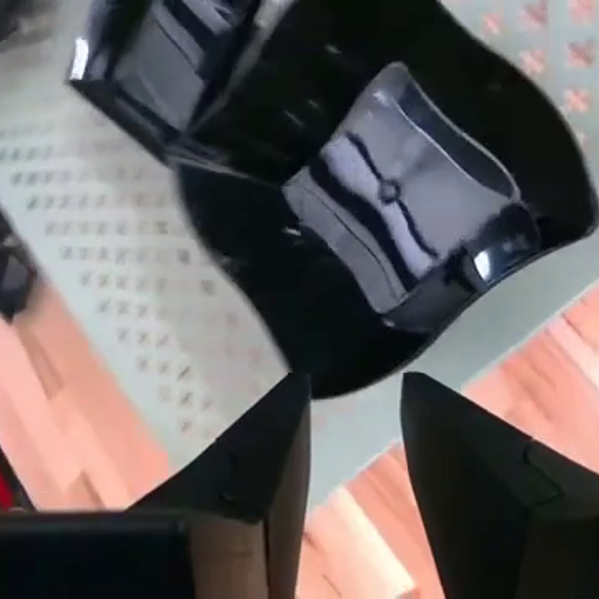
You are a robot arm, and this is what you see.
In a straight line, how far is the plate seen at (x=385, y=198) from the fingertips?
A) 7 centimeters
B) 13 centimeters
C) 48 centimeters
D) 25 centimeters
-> A) 7 centimeters
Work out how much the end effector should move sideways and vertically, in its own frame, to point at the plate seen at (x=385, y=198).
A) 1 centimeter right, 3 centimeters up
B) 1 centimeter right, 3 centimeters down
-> A) 1 centimeter right, 3 centimeters up
